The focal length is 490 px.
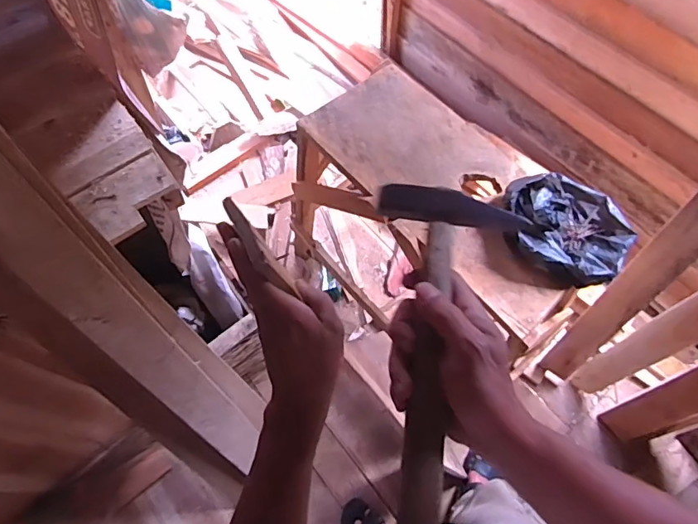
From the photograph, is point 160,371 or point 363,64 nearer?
point 160,371

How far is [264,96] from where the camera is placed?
9.110 feet

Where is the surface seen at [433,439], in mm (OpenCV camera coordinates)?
(59, 123, 346)

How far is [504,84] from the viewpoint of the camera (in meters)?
1.63

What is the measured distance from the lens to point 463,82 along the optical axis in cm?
174.9

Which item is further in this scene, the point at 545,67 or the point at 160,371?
the point at 545,67

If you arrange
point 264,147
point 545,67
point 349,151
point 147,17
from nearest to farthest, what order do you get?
point 349,151
point 147,17
point 545,67
point 264,147

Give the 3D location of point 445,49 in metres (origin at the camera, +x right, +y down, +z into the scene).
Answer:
(0.339, -0.758, 1.718)

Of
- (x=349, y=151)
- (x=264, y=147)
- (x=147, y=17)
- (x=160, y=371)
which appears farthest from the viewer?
(x=264, y=147)

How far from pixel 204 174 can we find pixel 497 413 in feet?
5.41

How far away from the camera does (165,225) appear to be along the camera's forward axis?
1400mm

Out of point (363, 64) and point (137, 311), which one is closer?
point (137, 311)

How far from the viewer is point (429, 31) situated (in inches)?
67.86

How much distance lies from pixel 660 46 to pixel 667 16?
2.85 inches

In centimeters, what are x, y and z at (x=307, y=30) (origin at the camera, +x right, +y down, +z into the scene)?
(-16.9, -93.4, 192.8)

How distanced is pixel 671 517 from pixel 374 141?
2.822 ft

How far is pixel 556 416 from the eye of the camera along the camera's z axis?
4.689 feet

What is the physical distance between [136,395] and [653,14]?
1.40 m

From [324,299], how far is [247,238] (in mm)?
92

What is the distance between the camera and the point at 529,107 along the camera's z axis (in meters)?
1.61

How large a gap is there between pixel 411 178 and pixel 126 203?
55.2 centimetres

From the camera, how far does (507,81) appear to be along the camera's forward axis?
161.1 centimetres

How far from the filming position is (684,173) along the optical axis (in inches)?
52.92
